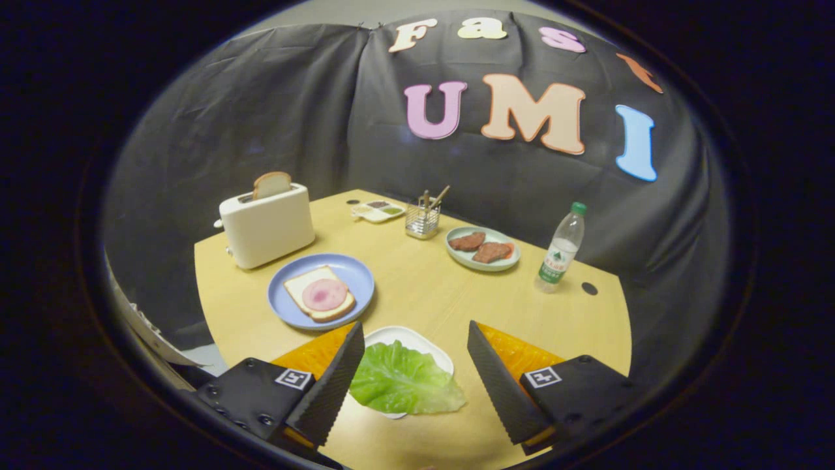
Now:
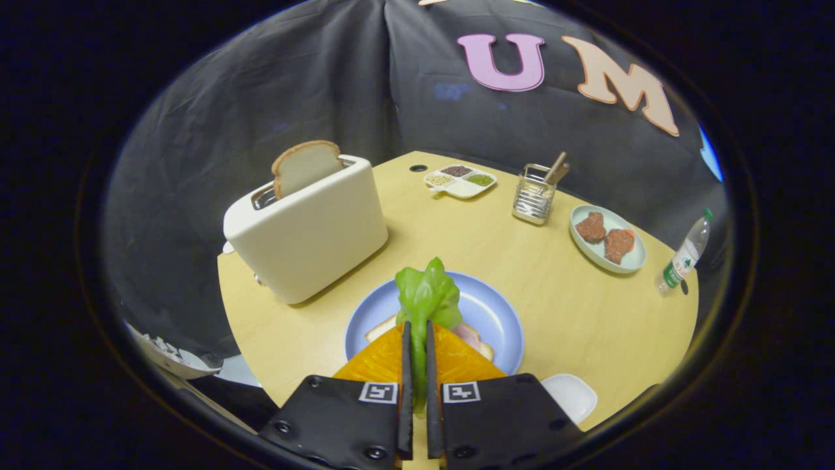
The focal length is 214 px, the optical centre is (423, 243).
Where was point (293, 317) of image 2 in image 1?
[244, 278]
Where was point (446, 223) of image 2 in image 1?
[355, 236]
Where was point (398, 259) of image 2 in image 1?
[317, 251]
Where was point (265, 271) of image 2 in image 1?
[236, 243]
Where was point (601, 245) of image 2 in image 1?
[474, 253]
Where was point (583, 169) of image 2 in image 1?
[482, 201]
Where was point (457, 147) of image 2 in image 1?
[388, 188]
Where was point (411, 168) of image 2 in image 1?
[348, 201]
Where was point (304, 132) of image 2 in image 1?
[274, 164]
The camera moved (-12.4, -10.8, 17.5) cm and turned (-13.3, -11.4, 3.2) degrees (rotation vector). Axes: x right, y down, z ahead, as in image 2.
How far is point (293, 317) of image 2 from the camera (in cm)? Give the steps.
In image 1: (244, 278)
Lens distortion: too large to triangulate
Depth by eye ≈ 27.1 cm
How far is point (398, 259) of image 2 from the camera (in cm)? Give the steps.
In image 1: (317, 251)
Lens distortion: too large to triangulate
Depth by eye ≈ 35.2 cm
